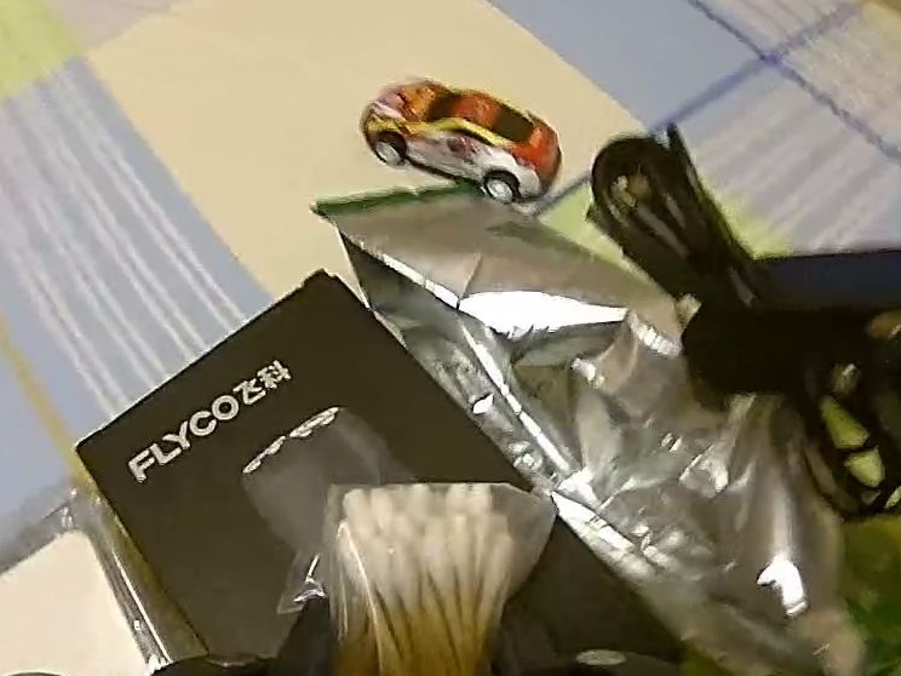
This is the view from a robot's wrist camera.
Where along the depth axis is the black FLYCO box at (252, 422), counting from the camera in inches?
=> 8.0 inches
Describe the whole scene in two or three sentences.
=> Several small items are crowded together on a patterned surface, including a dark box, a shiny silver pouch, a coiled black cable and a clear bag of cotton swabs. A small red, white and yellow toy car sits near the top, beyond the pouch. The picture is slightly blurry.
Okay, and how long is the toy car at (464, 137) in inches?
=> 2.6 inches
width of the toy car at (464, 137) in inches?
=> 1.2 inches
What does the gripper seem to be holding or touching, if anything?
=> Seemingly a clear bag of cotton swabs
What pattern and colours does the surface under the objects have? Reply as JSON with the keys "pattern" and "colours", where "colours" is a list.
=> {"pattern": "plaid with stripes", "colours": ["blue", "beige", "white", "green", "yellow"]}
